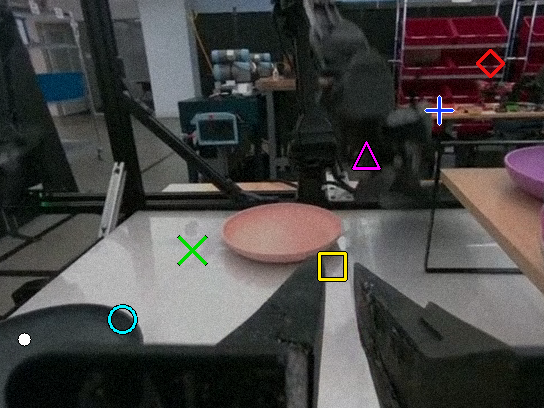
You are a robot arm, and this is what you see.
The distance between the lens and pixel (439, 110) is 115 inches.
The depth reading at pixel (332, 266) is 20 inches.
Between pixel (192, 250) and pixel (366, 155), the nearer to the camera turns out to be pixel (366, 155).
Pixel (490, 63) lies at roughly 135 inches from the camera.
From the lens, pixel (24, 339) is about 15 inches away.
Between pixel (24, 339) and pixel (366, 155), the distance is 17 inches.
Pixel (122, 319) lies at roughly 15 inches from the camera.
